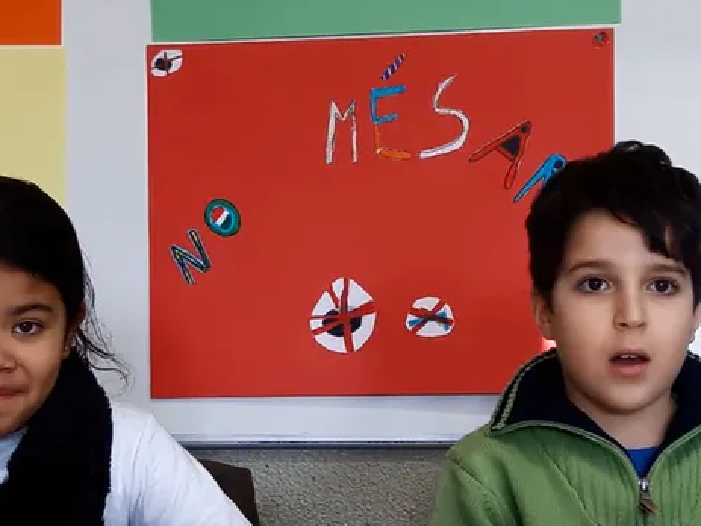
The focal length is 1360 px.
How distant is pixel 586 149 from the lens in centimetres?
205

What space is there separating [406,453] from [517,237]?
0.36m

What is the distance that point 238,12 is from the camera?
2065 millimetres

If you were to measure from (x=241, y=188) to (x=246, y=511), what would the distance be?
0.56 m

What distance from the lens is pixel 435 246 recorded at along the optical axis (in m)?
2.04

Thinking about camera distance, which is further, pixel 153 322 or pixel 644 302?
pixel 153 322

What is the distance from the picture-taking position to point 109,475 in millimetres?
1485

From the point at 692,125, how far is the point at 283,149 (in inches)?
23.3

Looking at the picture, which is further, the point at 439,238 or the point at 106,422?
the point at 439,238

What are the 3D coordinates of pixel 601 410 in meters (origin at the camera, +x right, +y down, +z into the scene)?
(0.29, 0.17, 1.60)

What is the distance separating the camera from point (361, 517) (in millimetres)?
2024

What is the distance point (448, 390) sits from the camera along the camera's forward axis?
6.66ft

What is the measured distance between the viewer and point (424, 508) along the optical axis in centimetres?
202

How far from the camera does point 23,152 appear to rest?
6.69ft

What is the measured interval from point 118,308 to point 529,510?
78 centimetres

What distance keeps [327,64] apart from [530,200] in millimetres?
360

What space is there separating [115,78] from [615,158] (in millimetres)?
774

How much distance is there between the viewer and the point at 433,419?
2.03 metres

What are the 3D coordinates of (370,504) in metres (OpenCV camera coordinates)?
(0.03, 0.36, 2.02)

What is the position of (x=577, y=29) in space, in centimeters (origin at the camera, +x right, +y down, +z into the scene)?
(33, -34, 207)
